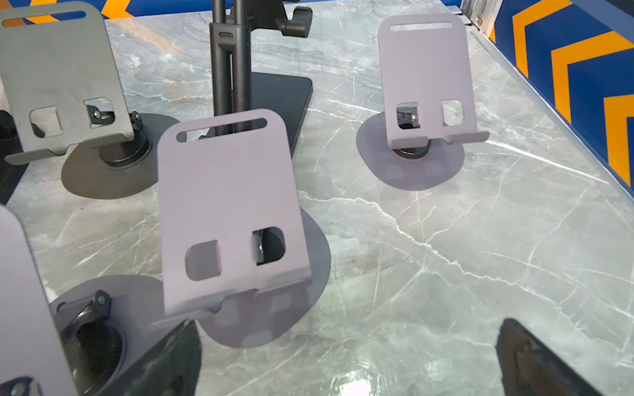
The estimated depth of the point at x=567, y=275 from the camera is 175 mm.
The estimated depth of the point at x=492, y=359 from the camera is 156 mm.
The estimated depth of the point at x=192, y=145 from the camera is 140 mm.
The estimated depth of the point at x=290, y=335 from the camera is 172 mm.
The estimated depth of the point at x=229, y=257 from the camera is 130 mm.
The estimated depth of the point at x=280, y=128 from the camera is 143 mm.
